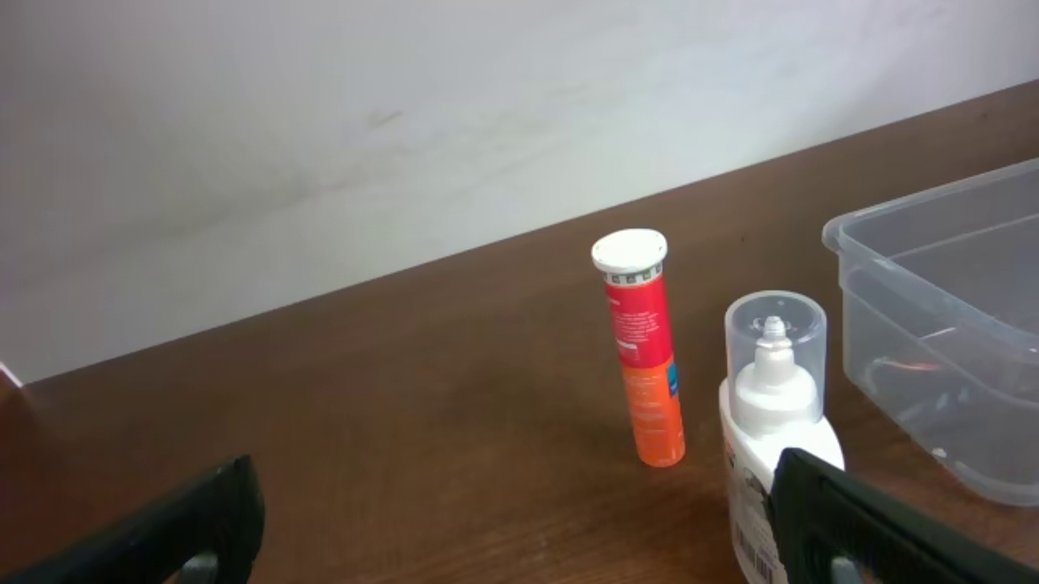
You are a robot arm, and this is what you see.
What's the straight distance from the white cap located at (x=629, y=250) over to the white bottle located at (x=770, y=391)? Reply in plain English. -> In the real scene, the white cap located at (x=629, y=250) and the white bottle located at (x=770, y=391) are separated by 3.5 inches, point to point.
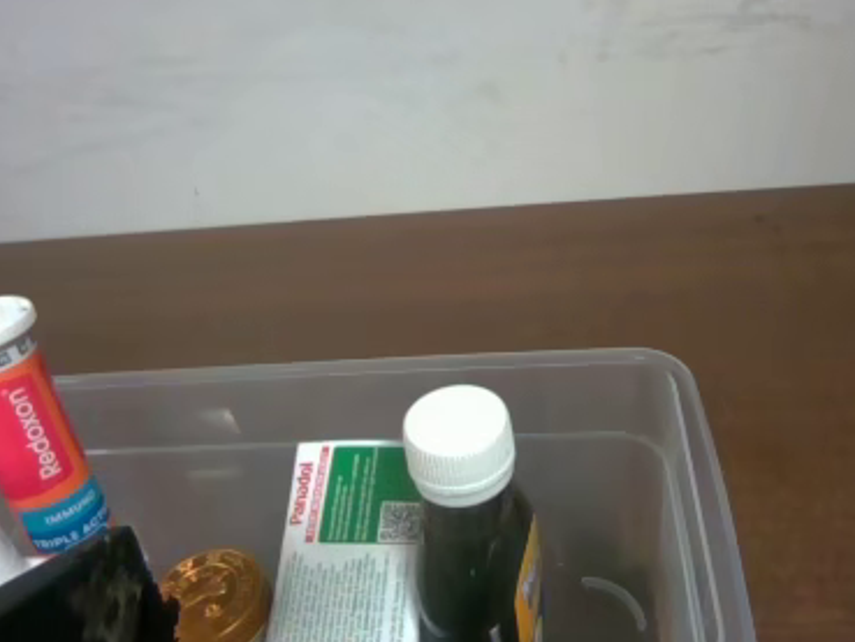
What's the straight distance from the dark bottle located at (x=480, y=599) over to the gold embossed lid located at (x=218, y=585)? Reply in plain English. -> In the real scene, the dark bottle located at (x=480, y=599) and the gold embossed lid located at (x=218, y=585) are separated by 3.5 inches, point to point.
